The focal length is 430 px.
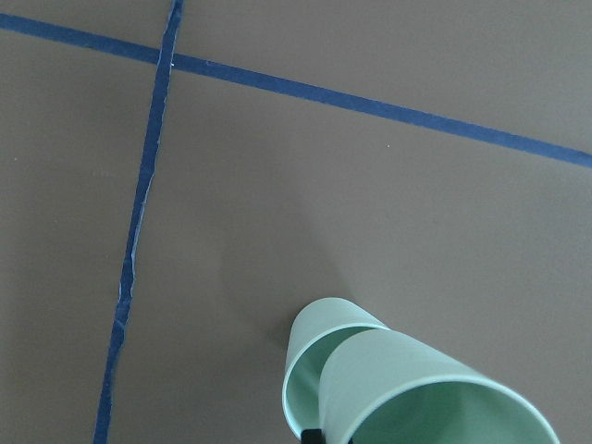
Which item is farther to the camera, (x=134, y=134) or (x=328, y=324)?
(x=134, y=134)

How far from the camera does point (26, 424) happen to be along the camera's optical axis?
11.50 inches

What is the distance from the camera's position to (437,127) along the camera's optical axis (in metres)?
0.292

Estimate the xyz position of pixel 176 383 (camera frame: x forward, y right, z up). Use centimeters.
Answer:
(29.8, -8.3, -11.0)

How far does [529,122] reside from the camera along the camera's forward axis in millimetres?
296

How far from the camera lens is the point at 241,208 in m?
0.288

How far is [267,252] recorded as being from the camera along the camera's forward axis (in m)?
0.293

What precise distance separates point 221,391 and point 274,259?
0.331ft

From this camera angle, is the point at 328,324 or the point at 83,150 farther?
the point at 83,150

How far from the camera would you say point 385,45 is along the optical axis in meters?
0.283

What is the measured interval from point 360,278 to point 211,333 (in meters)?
0.110

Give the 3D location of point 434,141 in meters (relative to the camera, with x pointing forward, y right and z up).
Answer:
(0.293, 0.094, 0.057)

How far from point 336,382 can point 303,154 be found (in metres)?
0.158

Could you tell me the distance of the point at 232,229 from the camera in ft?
0.948

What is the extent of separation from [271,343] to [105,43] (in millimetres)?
224

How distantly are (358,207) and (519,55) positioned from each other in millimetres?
150

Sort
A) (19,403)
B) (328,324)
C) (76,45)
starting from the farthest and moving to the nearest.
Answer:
(19,403) > (76,45) > (328,324)

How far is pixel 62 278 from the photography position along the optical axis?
11.18 inches

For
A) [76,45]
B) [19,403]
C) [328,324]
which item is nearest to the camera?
[328,324]

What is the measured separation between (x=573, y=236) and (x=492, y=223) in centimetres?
6.2

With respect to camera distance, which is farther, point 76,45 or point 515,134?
point 515,134

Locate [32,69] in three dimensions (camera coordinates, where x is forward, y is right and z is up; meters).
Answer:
(0.268, -0.165, 0.097)

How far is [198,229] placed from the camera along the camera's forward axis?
11.31 inches
